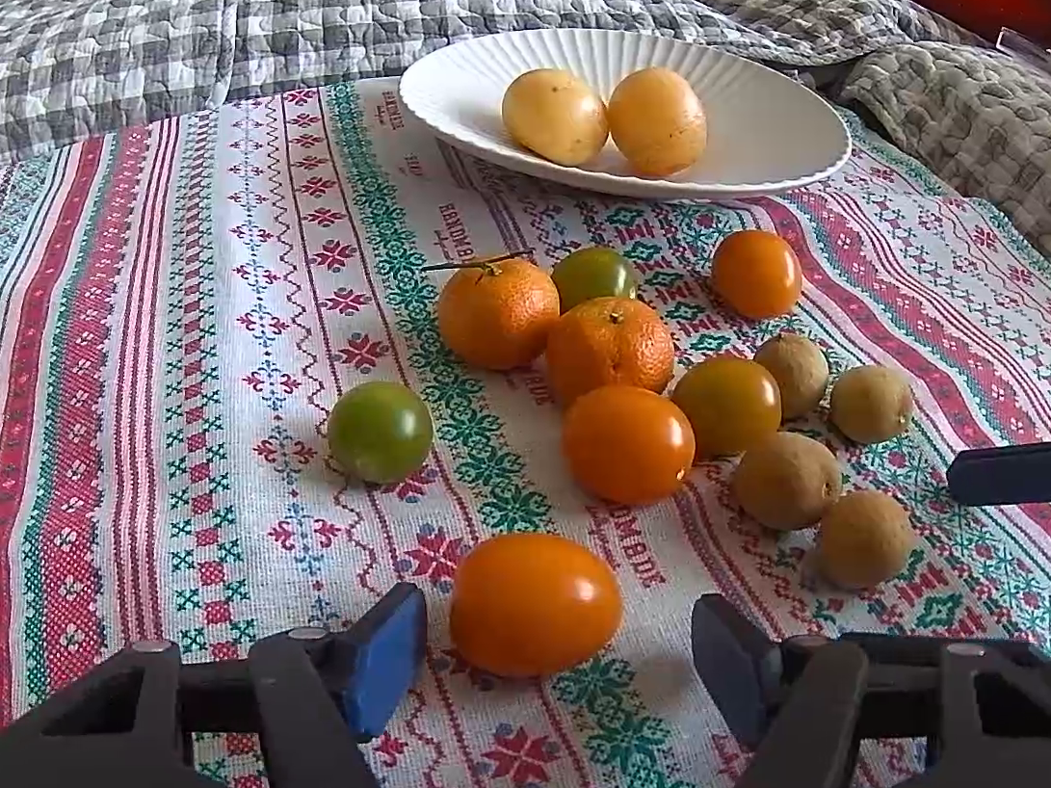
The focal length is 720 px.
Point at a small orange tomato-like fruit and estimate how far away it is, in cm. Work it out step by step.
Pixel: (534, 603)
Edge pixels: (451, 605), (620, 605)
Apparent size = 620 - 451 = 169 px
Physical size ≈ 3.6 cm
Distance from the camera = focal length · physical size / apparent size = 720 · 3.6 / 169 = 15.3 cm
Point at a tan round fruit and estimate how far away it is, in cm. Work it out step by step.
Pixel: (785, 481)
Edge pixels: (748, 448), (824, 511)
Apparent size = √((824 - 748)² + (511 - 448)²) = 99 px
Physical size ≈ 2.6 cm
Distance from the camera = focal length · physical size / apparent size = 720 · 2.6 / 99 = 18.9 cm
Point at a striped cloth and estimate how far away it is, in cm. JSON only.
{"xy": [79, 373], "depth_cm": 20.0}
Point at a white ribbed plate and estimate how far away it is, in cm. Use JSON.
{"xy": [775, 138], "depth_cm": 32.2}
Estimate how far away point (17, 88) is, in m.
0.293
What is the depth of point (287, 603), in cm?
16.0
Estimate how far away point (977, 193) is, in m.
0.376
